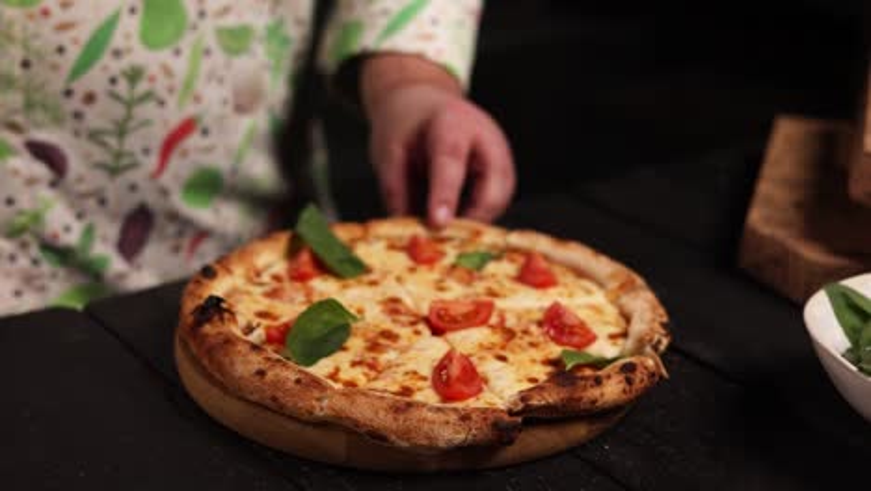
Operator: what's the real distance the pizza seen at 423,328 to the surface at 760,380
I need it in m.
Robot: I'd say 0.22 meters.
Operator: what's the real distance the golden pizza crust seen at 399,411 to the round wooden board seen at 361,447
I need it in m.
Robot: I'd say 0.03 meters.
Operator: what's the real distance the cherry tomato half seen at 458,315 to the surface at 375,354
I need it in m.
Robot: I'd say 0.07 meters.
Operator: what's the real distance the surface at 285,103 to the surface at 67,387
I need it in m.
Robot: I'd say 0.48 meters.
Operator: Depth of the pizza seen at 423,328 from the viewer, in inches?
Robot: I'd estimate 45 inches.
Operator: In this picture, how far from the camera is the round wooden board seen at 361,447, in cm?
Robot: I'd say 102 centimeters.
